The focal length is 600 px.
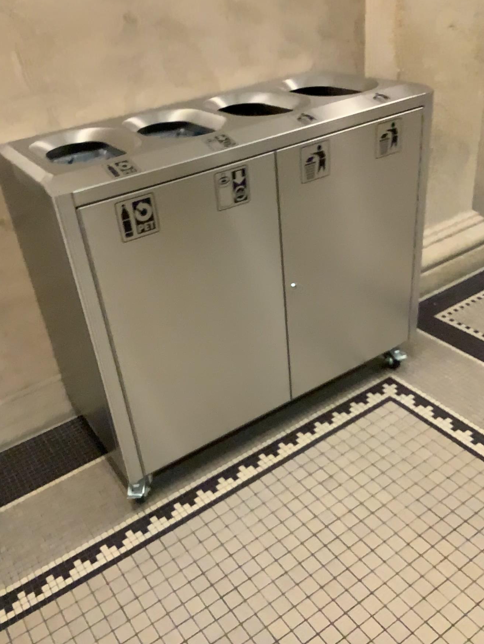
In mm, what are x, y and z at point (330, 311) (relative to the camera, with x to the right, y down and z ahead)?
(293, -35, 1970)

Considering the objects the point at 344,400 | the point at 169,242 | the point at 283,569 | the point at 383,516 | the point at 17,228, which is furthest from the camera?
the point at 344,400

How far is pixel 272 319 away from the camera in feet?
5.90

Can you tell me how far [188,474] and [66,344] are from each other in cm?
63

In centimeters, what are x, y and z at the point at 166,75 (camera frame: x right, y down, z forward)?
(-24, -80, 192)

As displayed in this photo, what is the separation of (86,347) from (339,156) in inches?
42.7

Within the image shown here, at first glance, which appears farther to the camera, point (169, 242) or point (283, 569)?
point (283, 569)

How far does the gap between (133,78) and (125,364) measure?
0.92 meters

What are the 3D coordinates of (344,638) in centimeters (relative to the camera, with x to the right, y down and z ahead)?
(24, 75, 142)

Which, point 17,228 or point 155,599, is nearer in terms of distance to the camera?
point 155,599

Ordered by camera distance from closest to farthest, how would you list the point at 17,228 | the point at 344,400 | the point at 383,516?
the point at 383,516 → the point at 17,228 → the point at 344,400

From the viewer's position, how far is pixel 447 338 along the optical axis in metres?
2.42

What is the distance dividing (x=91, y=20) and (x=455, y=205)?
5.82 ft

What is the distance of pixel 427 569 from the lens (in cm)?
156

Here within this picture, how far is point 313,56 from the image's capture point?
2204 millimetres

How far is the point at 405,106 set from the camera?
1877 millimetres

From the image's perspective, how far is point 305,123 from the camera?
5.70 ft

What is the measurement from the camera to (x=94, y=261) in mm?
1394

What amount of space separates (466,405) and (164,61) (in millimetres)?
1529

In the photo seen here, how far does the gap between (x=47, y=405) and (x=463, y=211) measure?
2.00 metres

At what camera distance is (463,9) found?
2320 millimetres

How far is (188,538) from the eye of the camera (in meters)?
1.71

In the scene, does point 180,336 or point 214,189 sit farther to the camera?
point 180,336
